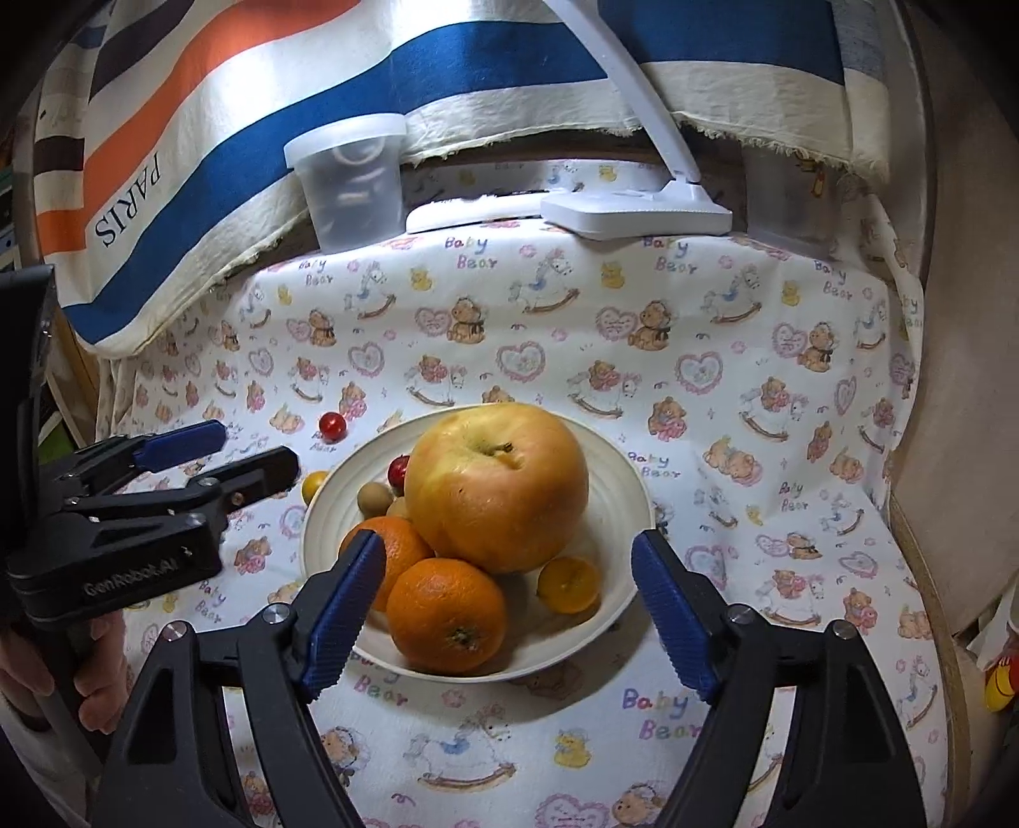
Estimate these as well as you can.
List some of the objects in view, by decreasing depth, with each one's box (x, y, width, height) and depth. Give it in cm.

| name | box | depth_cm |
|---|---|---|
| red cherry tomato | [318, 411, 29, 32] | 30.4 |
| red cherry tomato | [387, 455, 23, 37] | 24.4 |
| translucent plastic cup | [284, 113, 122, 140] | 22.9 |
| small brown longan | [357, 482, 37, 36] | 22.0 |
| white desk lamp | [407, 0, 325, 240] | 21.4 |
| white round plate | [302, 409, 353, 274] | 21.3 |
| translucent plastic cup | [743, 146, 95, 113] | 19.0 |

